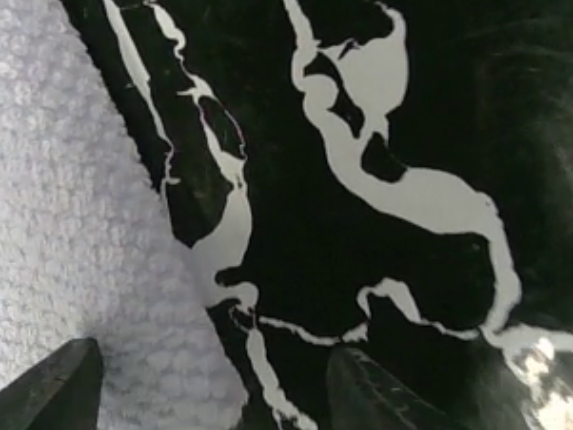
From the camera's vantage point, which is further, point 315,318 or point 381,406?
point 315,318

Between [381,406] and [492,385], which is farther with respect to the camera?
[492,385]

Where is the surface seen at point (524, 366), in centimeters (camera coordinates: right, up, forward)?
(4.7, -3.0, 14.9)

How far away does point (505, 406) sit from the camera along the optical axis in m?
0.15

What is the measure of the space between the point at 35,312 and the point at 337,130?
7.1cm

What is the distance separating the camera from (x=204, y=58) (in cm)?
15.1

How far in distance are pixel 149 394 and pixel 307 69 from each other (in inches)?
2.80

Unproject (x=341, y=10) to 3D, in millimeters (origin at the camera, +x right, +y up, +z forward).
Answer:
(10, 39, 146)

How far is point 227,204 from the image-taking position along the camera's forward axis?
154 millimetres

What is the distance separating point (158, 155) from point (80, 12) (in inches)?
1.31

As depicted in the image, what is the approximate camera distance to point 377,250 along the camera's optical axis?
0.493 ft

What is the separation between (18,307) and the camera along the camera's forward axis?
0.15m

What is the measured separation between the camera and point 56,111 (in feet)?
0.46

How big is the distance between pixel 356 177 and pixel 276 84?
24mm

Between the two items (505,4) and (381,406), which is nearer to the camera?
(381,406)

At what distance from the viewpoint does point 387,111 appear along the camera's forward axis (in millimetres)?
147

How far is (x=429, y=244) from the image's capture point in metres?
0.15

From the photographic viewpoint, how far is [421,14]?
0.472ft

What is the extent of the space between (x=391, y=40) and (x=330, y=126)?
19 mm

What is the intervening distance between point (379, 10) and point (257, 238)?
1.97 inches

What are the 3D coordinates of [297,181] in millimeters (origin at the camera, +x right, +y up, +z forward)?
(2, 6, 151)
